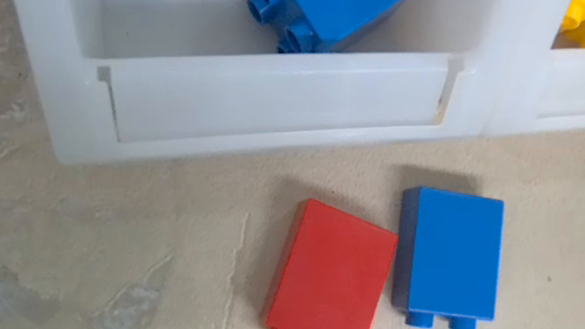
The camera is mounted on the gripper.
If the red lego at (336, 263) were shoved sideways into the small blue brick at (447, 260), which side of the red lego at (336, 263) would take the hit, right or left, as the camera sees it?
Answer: Right
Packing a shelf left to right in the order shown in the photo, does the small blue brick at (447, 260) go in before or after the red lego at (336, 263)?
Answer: After
